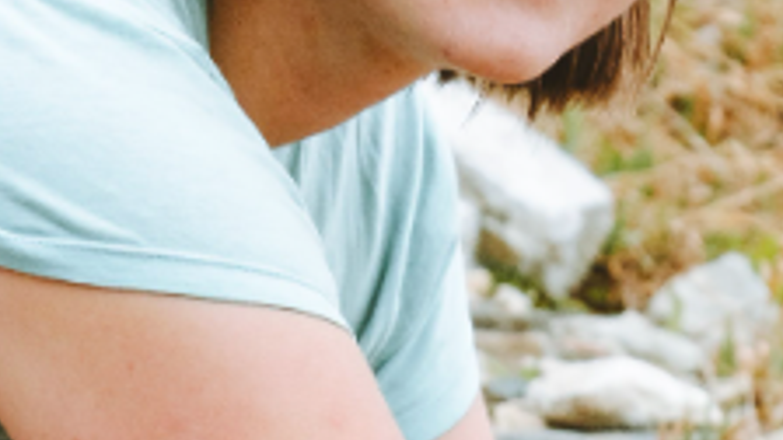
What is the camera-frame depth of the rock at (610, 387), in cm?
333.6
